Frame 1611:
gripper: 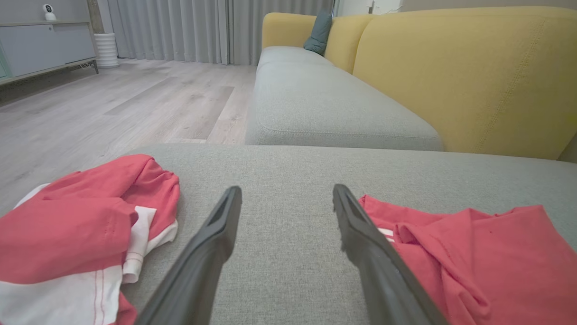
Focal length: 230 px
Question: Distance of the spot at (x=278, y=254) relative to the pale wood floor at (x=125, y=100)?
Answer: About 204.1 centimeters.

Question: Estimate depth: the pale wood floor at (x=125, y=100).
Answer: About 173.9 centimeters.

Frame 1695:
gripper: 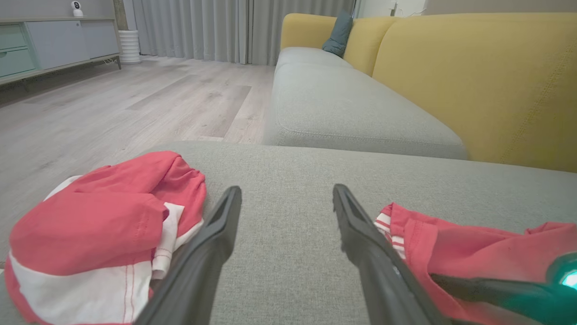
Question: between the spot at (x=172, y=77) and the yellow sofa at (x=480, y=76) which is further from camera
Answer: The spot at (x=172, y=77).

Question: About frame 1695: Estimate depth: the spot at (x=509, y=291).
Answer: About 14.5 centimeters.

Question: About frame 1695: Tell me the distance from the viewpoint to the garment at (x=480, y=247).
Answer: About 19.0 centimeters.

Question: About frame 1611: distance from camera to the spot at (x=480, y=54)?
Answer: About 61.4 centimeters.

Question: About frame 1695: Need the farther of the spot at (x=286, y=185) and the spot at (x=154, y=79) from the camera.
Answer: The spot at (x=154, y=79).

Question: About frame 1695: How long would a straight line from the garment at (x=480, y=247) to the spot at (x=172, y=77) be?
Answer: About 277.9 centimeters.

